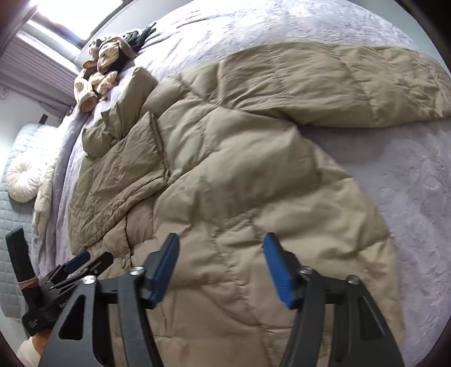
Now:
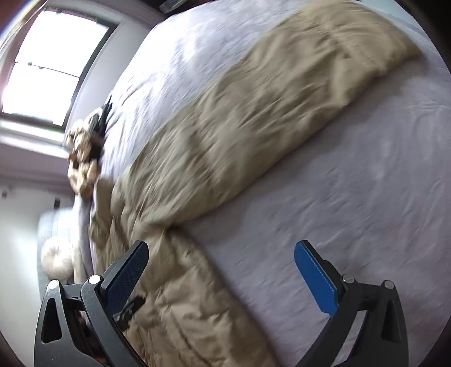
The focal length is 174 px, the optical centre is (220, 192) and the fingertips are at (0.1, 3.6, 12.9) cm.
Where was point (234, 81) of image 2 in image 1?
[373, 56]
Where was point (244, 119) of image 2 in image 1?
[395, 82]
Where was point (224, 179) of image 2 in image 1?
[382, 109]
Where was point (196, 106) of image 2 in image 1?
[335, 49]
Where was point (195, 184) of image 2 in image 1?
[356, 97]
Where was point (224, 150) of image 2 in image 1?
[383, 90]
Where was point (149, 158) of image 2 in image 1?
[264, 57]
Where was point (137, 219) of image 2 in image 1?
[221, 108]
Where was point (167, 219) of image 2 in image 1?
[315, 112]
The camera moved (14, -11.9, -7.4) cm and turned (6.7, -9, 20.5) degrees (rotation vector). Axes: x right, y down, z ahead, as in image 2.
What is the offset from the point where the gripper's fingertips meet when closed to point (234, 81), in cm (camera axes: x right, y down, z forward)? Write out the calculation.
Same point in image 1: (373, 56)
Lens distortion: too large to triangulate
Depth by eye: about 17.9 cm
Right of the camera: about 1.6 cm
Down from the camera: about -13.4 cm
Offset = (right, down, depth) - fingertips = (1.6, -13.4, 17.9) - (0.1, 3.6, 12.9) = (1.5, -17.0, 5.0) cm
Between the fingers? no
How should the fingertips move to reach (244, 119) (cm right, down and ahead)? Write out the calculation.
Same point in image 1: (395, 82)
Lens distortion: too large to triangulate
Depth by eye: about 15.6 cm
Right of the camera: about 2.3 cm
Down from the camera: about -7.0 cm
Offset = (right, down, depth) - fingertips = (2.3, -7.0, 15.6) - (0.1, 3.6, 12.9) = (2.2, -10.6, 2.7) cm
Between the fingers? no
